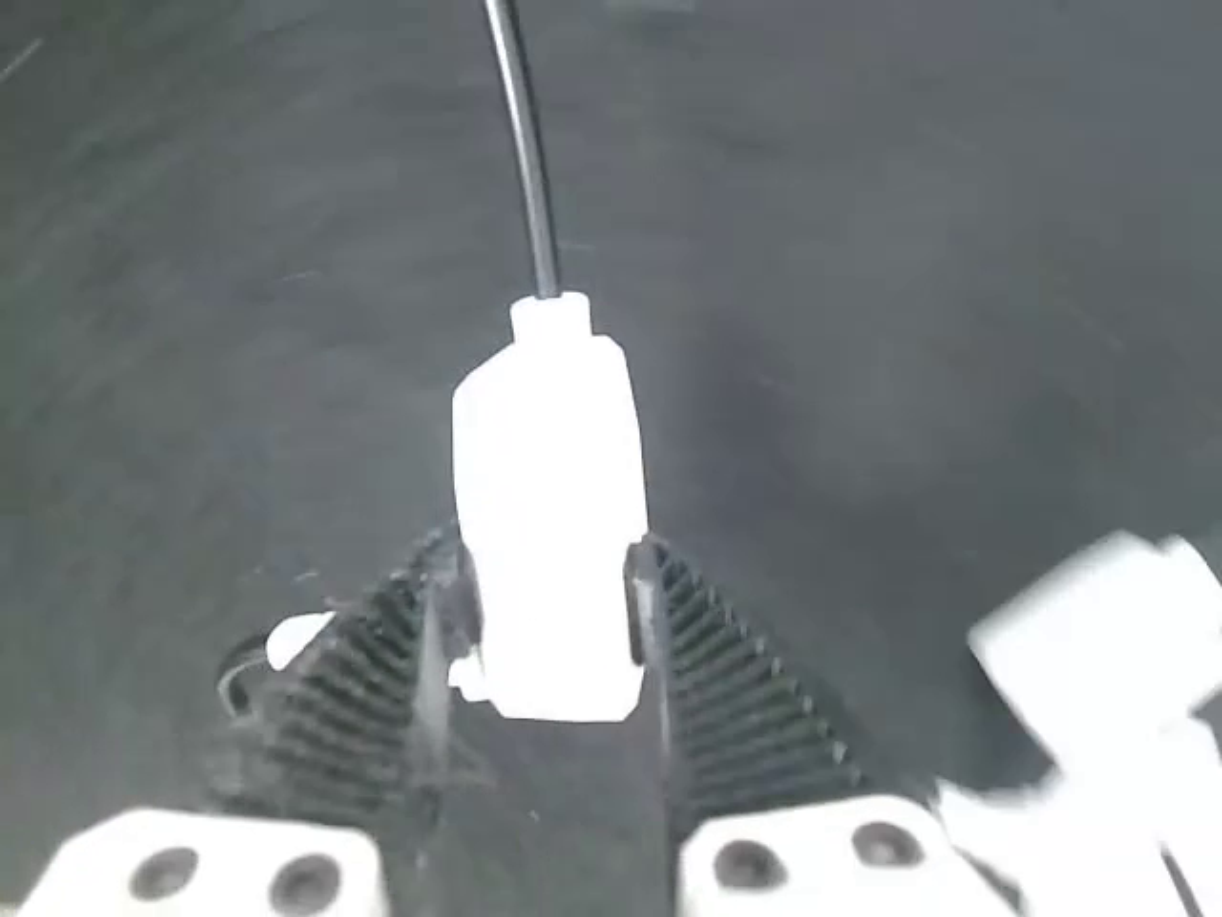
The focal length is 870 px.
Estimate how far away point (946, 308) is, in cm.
18.8
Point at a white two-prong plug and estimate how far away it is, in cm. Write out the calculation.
Position in the image: (550, 499)
Endpoints: (549, 300), (549, 719)
Size in pixels = 719 - 300 = 419 px
True size: about 6.3 cm
Distance from the camera = focal length * true size / size in pixels = 870 * 6.3 / 419 = 13.1 cm
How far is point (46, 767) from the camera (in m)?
0.21
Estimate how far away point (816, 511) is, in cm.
20.2
